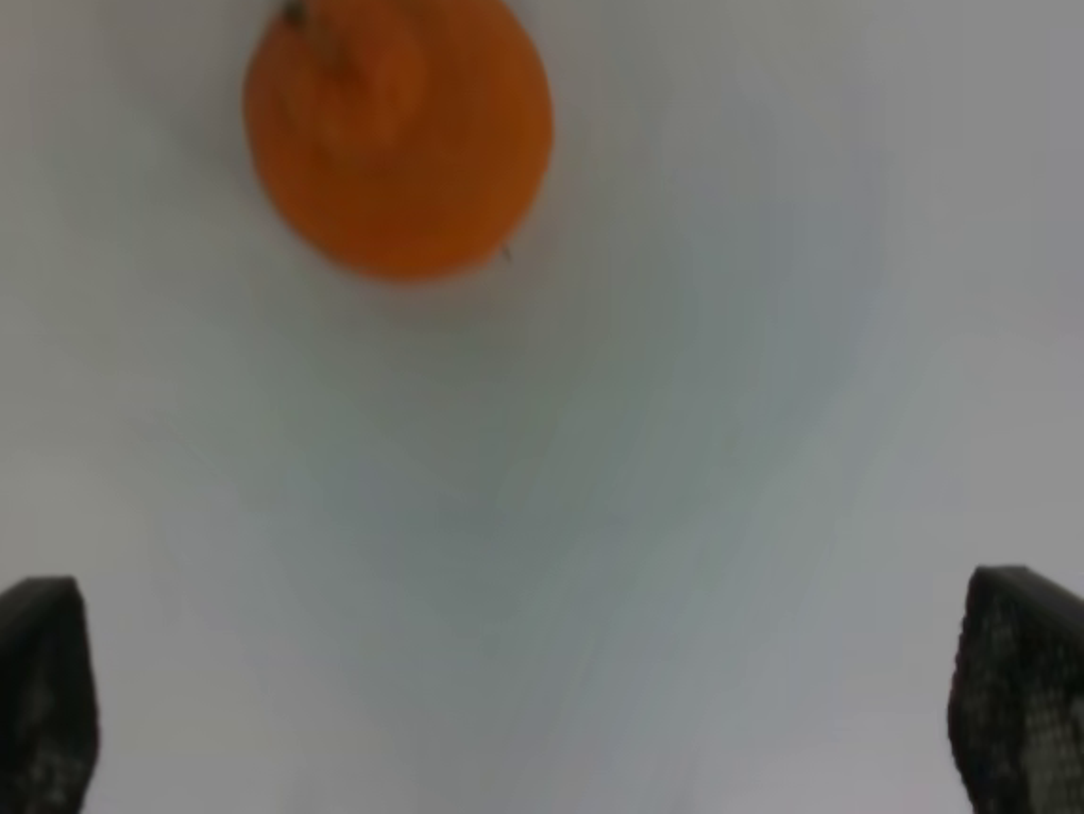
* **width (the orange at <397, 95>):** 8 cm
